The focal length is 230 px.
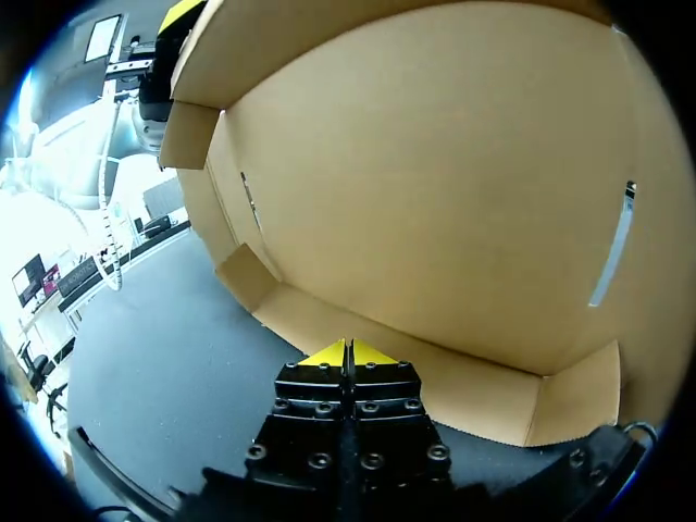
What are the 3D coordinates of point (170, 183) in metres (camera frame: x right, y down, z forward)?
(-2.287, -0.993, 2.114)

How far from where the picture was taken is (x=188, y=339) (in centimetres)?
13.5

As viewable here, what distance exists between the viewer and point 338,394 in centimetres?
7.1

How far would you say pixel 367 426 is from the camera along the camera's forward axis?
57 mm

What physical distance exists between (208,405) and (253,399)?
0.093 feet

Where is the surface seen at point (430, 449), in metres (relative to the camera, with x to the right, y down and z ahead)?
(0.022, 0.053, 0.046)

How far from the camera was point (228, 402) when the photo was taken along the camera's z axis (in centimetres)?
8.7

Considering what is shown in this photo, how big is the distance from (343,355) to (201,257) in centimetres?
31.5

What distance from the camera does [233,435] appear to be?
0.231 feet

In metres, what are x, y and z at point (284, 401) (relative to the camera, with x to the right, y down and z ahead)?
(-0.024, 0.050, 0.068)

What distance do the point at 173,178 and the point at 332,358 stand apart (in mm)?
3247

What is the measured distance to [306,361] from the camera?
0.092 metres

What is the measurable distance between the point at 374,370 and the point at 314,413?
29 millimetres

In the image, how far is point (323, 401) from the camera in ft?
0.229

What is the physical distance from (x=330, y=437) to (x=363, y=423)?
1.2 centimetres

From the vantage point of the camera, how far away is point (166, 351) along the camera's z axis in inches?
4.78

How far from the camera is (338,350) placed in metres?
0.101

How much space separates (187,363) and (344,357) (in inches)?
4.26
